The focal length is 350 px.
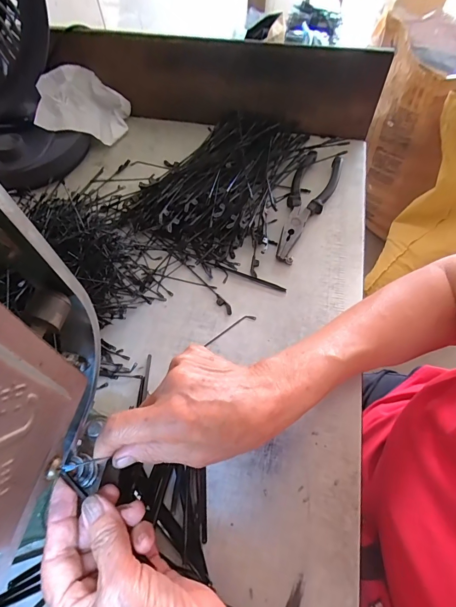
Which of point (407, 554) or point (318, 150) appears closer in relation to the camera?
point (407, 554)

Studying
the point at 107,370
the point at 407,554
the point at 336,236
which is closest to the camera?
the point at 407,554

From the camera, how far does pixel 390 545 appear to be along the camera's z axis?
0.275 m

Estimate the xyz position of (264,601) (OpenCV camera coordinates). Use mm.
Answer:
(26, 216, 251)

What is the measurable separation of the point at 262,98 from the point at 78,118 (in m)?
0.260

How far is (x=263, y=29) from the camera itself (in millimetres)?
963

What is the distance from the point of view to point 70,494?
0.226 m

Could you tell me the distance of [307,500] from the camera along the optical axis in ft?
0.924

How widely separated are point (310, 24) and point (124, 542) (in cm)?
183.6

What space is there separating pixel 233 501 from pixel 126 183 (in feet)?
1.328

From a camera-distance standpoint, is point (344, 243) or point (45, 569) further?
point (344, 243)

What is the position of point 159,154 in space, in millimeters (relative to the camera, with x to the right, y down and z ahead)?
(-99, -215, 500)

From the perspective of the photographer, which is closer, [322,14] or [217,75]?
[217,75]

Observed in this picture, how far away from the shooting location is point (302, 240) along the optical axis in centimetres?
41.4

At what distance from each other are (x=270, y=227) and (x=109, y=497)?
0.331 meters

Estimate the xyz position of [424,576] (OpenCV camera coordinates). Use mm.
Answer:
(132, 183, 231)

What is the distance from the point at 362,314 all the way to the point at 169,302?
0.654ft

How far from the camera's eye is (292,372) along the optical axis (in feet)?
0.840

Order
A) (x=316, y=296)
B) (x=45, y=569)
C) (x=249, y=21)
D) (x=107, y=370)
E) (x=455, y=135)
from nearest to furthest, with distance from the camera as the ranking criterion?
(x=45, y=569) → (x=107, y=370) → (x=316, y=296) → (x=455, y=135) → (x=249, y=21)

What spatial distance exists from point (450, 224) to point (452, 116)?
0.970ft

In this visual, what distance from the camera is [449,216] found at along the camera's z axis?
3.216 ft

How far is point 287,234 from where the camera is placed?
409 mm

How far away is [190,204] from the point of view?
0.420 meters
